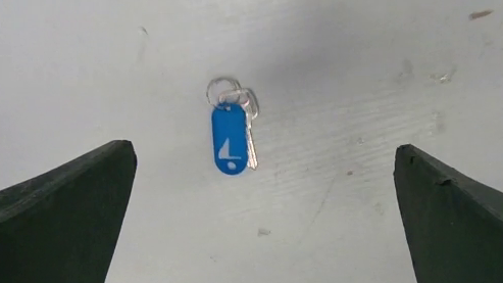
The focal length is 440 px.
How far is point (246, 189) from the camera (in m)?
0.293
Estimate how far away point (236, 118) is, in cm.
27.9
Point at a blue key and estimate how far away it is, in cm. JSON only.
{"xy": [228, 115], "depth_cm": 28.0}
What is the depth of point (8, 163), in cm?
30.4
